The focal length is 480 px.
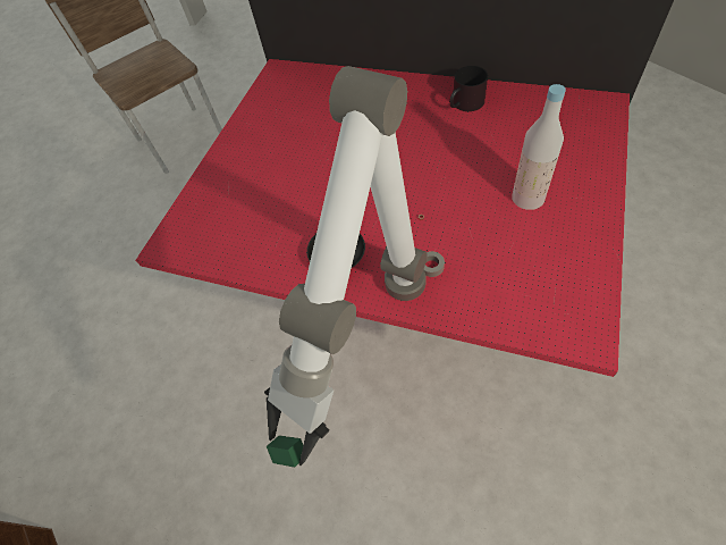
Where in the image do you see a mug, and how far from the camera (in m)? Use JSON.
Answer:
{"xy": [469, 93], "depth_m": 1.291}

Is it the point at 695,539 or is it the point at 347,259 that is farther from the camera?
the point at 695,539

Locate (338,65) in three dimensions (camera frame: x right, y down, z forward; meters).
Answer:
(-0.077, -0.655, 1.521)

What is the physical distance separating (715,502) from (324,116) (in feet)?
5.754

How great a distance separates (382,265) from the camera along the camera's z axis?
970mm

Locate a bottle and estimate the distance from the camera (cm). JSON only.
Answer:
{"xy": [540, 153], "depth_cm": 98.8}

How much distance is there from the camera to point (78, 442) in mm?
1915

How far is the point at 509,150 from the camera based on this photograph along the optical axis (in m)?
1.242

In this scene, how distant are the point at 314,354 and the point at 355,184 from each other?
0.717 ft

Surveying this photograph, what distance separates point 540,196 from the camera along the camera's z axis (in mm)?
1098

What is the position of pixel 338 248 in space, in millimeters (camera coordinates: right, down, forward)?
(-29, -29, 578)

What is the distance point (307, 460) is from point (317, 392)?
126.9 cm

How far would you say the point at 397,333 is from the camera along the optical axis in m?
2.025

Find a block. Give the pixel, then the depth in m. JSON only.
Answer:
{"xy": [285, 451], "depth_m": 0.730}

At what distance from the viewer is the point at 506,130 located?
1.284 meters

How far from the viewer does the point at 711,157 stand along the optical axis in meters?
2.359

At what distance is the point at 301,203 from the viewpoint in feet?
3.999

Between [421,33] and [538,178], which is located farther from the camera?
[421,33]

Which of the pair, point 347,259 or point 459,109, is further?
point 459,109

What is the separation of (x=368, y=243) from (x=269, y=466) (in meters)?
1.087
